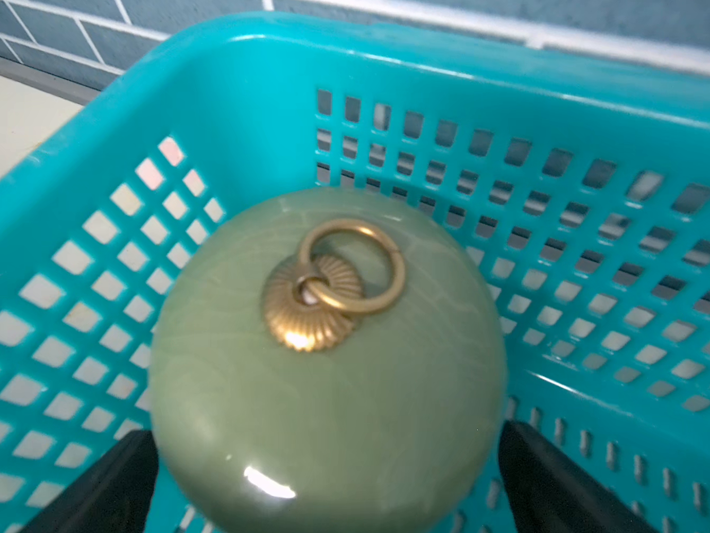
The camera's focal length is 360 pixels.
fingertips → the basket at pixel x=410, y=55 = 4 in
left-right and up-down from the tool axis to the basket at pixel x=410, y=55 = right 1 in and up 3 in
